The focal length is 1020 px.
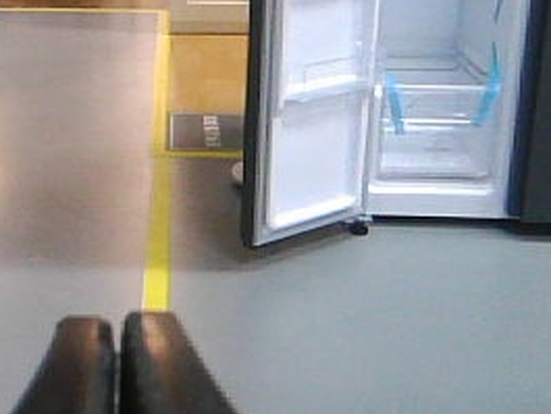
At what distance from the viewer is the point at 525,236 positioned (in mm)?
2682

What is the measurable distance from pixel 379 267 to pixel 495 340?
0.366 m

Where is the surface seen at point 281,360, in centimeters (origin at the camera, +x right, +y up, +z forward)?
(0.9, -29.3, 202.2)

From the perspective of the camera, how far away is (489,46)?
2.742 meters

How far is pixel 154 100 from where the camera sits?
3.704m

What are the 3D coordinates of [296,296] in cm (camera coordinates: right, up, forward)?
(4.2, -19.3, 228.0)

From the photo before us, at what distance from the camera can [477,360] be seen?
2.076m

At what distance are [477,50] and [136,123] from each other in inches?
46.05

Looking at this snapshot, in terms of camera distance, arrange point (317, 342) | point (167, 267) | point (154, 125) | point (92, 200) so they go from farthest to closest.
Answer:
point (154, 125)
point (92, 200)
point (167, 267)
point (317, 342)

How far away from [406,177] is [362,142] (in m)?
0.250

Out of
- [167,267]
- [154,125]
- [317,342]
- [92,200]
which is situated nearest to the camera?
[317,342]

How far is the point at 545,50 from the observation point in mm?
2508

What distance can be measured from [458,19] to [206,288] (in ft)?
3.931

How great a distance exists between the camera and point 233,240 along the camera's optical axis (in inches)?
100.24

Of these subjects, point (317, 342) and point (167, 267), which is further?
point (167, 267)

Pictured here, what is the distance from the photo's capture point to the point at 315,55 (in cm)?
233.0

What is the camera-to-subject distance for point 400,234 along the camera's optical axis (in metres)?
2.651

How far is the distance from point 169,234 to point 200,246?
105mm

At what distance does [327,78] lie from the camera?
237.9 cm

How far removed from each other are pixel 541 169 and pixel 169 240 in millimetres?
910

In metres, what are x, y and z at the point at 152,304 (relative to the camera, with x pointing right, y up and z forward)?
(-0.261, -0.210, 2.201)

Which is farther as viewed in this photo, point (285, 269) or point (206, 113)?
point (206, 113)
